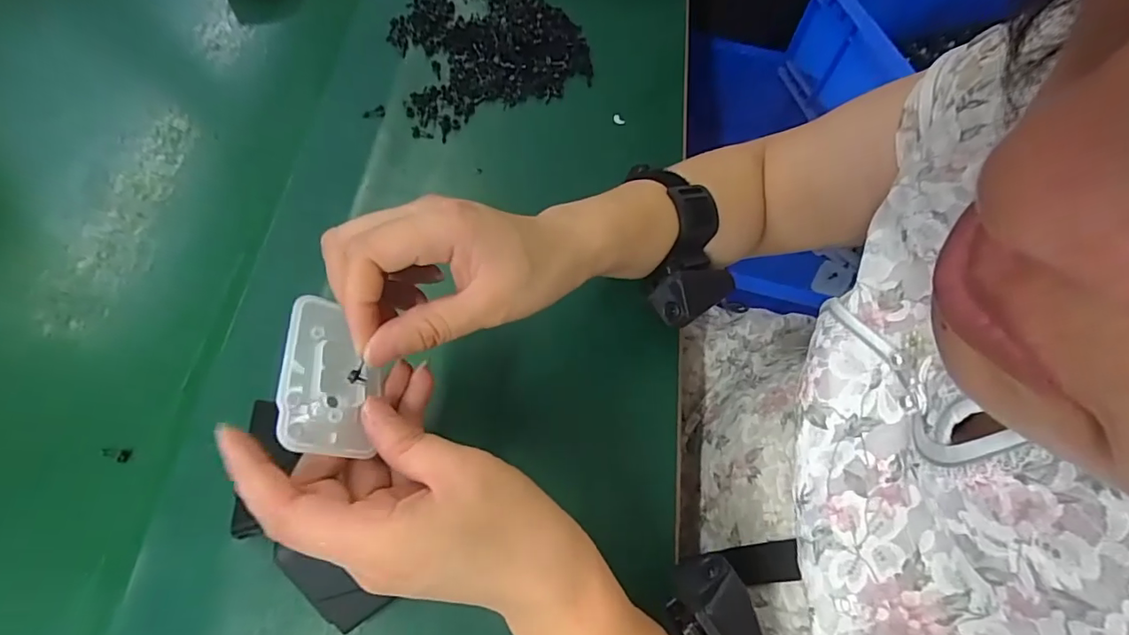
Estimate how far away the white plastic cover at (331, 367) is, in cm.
22.2
